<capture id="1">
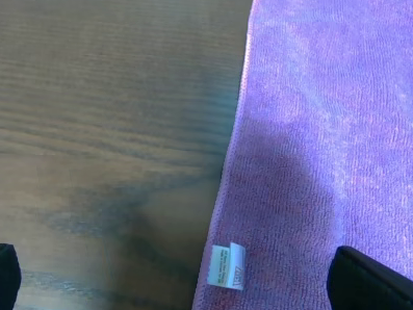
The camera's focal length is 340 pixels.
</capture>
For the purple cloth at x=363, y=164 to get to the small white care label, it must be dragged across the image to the left.
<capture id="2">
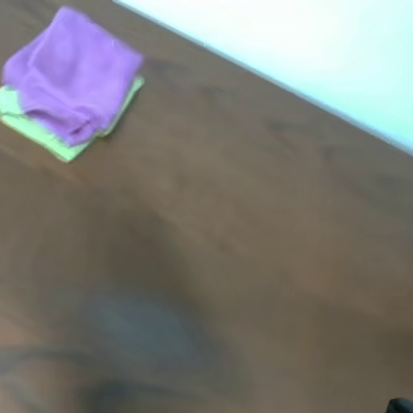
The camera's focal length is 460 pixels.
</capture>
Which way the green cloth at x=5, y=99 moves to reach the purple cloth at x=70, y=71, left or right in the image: right.
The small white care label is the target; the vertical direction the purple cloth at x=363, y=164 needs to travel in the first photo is down.
